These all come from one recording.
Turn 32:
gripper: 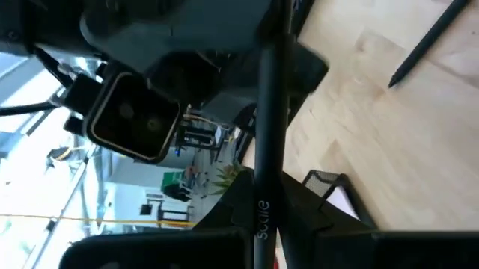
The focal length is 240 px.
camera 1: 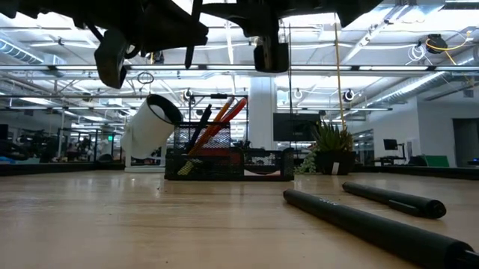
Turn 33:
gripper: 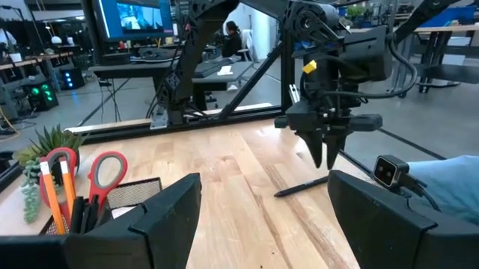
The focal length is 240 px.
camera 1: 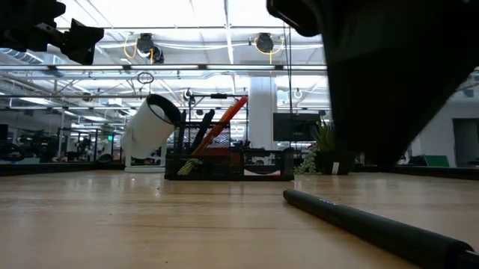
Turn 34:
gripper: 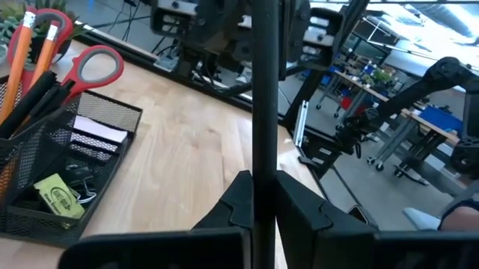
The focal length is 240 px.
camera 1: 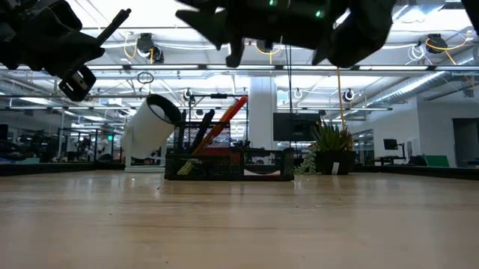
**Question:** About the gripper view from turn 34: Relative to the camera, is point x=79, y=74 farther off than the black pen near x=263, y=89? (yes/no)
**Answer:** yes

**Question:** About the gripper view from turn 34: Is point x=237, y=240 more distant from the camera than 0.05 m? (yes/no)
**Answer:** no

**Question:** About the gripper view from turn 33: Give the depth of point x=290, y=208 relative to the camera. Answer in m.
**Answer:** Somewhere near 0.398 m.

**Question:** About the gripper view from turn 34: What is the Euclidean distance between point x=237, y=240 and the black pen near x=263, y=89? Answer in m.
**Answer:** About 0.066 m, straight-line.

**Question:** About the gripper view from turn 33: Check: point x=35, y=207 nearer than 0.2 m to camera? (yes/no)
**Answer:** no

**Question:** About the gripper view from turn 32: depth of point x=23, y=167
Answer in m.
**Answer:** Close to 3.226 m.

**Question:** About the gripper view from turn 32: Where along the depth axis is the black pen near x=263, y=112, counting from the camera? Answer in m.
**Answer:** It's about 0.081 m away.

